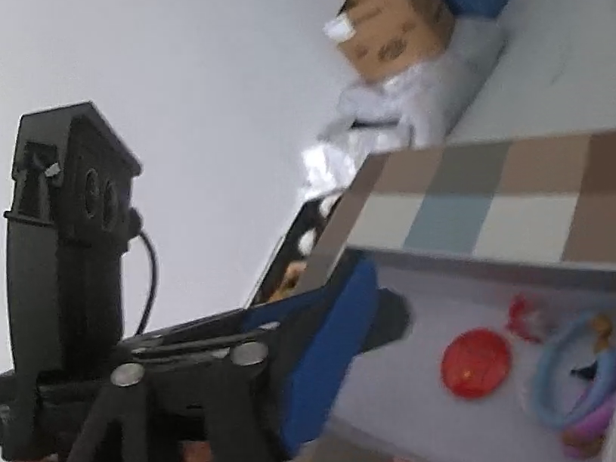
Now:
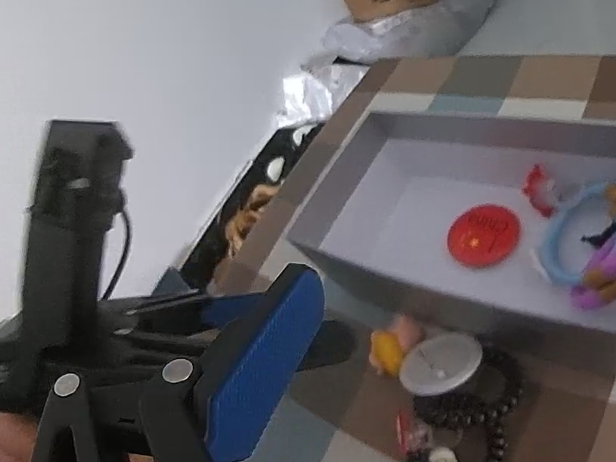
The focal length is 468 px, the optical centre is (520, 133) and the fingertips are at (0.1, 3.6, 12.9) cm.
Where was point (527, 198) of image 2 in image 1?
[514, 329]
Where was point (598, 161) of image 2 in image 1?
[581, 293]
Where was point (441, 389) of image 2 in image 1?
out of view
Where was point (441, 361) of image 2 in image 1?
out of view
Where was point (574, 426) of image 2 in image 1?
out of view
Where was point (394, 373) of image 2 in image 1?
out of view
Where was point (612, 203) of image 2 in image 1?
[598, 337]
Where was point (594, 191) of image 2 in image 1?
[580, 323]
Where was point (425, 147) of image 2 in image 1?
[411, 274]
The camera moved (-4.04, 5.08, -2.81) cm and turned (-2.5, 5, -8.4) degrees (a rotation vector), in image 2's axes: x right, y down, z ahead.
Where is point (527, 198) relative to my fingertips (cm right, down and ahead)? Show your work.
In image 1: (514, 329)
Lens distortion: too large to triangulate
Depth ≈ 27.3 cm
Right of the camera = (x - centre x) · depth / focal length = (527 - 520) · 27.3 / 468 = 0.4 cm
Down from the camera = (y - centre y) · depth / focal length = (198 - 133) · 27.3 / 468 = 3.8 cm
Offset = (right, down, depth) - fingertips = (0.4, 3.8, 27.3) - (0.1, 3.6, 12.9) = (0.3, 0.2, 14.4) cm
Between the fingers? no
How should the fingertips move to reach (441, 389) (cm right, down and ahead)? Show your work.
In image 1: out of view, so can't triangulate
Depth ≈ 17.9 cm
Right of the camera ≈ -3.4 cm
Down from the camera ≈ 11.1 cm
Offset = (right, down, depth) - fingertips = (-3.4, 11.1, 17.9) - (0.1, 3.6, 12.9) = (-3.5, 7.5, 5.0) cm
Between the fingers? no
